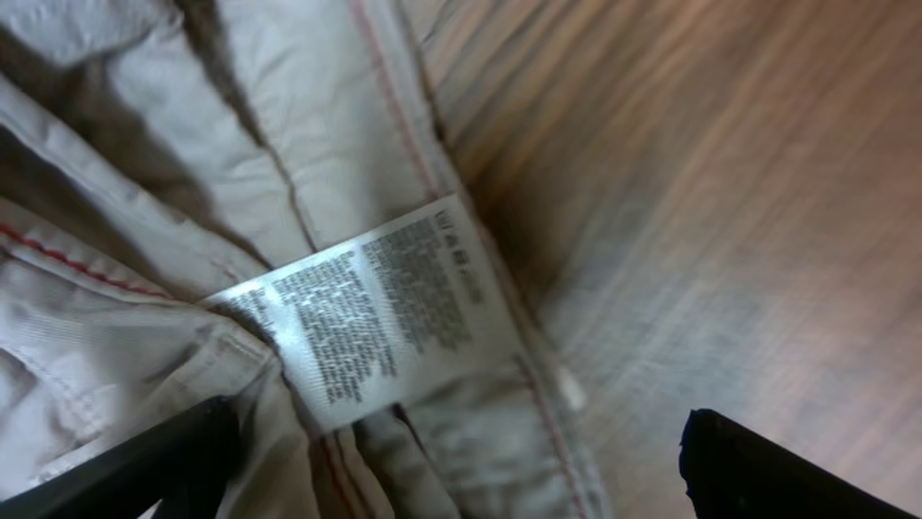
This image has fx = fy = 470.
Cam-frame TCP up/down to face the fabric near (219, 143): Up.
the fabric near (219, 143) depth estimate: 107 mm.
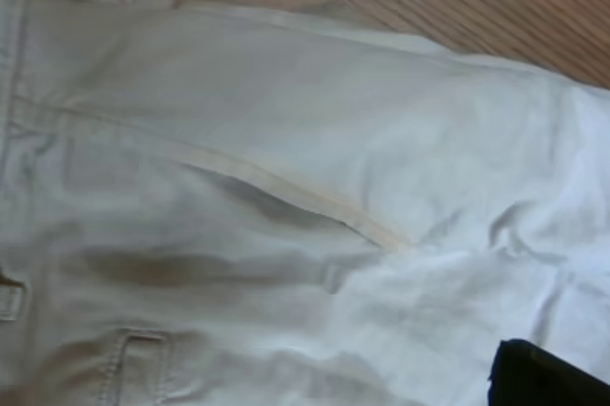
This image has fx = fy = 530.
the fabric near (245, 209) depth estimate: 228 mm.
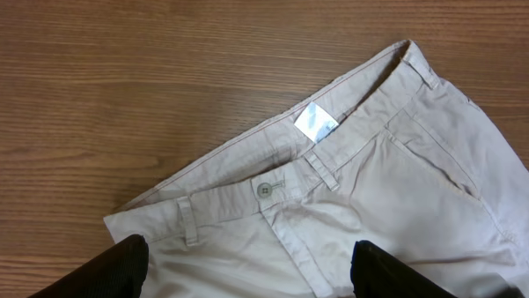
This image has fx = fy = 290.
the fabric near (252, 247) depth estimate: 327 mm.
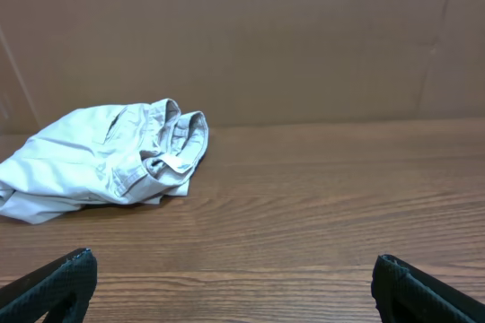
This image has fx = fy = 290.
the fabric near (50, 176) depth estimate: 366 mm.
